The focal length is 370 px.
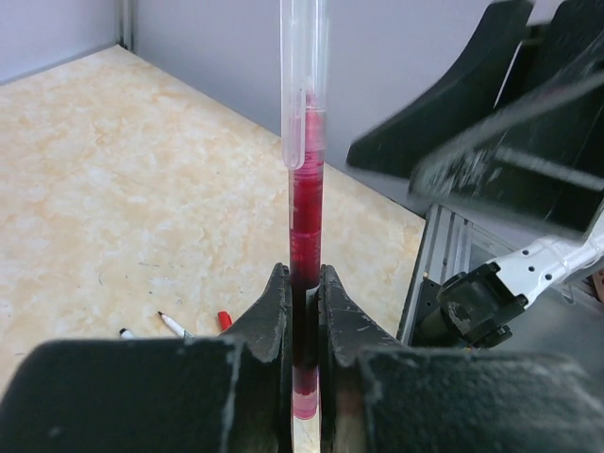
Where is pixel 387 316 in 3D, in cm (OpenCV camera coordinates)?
(11.7, 13.0, 53.4)

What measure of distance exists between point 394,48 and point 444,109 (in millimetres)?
486

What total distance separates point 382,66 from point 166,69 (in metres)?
0.464

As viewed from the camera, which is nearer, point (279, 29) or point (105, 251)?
point (105, 251)

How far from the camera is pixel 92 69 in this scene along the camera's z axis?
659mm

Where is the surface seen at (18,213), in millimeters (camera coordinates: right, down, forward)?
(-350, -16, 442)

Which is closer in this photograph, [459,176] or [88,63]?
[459,176]

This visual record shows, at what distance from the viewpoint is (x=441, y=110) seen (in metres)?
0.175

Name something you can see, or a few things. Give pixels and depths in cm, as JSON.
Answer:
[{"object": "red-inked pen", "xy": [304, 179], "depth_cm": 9.9}]

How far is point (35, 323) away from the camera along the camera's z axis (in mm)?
375

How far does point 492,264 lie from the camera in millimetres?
430

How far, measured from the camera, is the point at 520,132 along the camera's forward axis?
0.427 ft

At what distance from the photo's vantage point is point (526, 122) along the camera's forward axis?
0.425 ft

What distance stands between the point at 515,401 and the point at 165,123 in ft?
2.245

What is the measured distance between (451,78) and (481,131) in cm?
6.4

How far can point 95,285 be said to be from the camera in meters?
0.419

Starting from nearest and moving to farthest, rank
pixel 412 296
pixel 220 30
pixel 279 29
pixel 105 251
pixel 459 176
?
1. pixel 459 176
2. pixel 105 251
3. pixel 412 296
4. pixel 279 29
5. pixel 220 30

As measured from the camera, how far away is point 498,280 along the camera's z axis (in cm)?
41.8
